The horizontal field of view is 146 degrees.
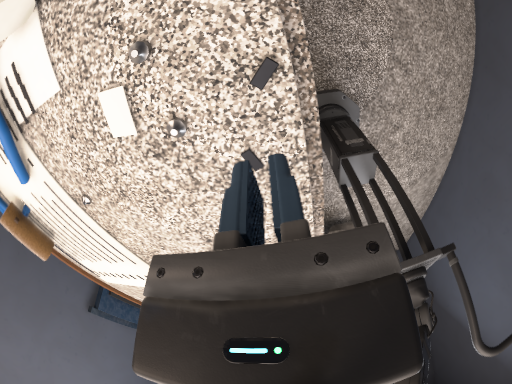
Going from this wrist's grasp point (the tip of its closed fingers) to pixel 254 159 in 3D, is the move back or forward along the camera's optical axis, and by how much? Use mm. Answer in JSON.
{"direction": "forward", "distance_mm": 166}

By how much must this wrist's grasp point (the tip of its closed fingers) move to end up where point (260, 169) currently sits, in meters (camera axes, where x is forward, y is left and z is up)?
(0.188, -0.001, 0.028)

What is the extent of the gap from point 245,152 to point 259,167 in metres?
0.035

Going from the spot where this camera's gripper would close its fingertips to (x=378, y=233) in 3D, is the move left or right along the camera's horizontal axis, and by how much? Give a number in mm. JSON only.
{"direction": "right", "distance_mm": 35}

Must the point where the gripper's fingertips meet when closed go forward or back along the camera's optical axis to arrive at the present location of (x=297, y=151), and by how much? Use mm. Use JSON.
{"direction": "forward", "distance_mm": 163}

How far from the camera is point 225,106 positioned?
0.242 meters

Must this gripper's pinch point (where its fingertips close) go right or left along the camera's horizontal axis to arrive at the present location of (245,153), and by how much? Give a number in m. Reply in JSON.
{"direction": "left", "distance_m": 0.022}

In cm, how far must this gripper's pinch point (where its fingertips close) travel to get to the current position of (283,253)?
7.3

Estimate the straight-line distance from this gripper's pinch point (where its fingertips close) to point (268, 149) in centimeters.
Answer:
17.0

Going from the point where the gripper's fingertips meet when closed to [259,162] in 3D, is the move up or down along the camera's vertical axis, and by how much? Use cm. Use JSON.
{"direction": "up", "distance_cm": 3.7}

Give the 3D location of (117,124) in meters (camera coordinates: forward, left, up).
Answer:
(0.241, 0.209, 0.102)

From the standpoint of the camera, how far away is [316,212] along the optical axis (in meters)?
0.457

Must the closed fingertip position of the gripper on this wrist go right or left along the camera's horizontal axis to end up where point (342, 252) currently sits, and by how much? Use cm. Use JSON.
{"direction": "right", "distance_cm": 2.1}

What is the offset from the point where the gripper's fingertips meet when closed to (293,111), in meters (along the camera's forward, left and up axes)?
(0.116, -0.043, 0.098)

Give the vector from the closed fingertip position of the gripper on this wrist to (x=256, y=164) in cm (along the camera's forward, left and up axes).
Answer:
(17.3, 0.5, 3.4)

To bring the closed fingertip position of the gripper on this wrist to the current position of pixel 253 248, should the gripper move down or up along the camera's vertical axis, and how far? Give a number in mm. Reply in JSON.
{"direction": "down", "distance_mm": 28}

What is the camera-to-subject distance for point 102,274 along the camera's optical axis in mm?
779

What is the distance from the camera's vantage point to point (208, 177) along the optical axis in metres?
0.330

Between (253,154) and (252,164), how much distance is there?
0.018 metres
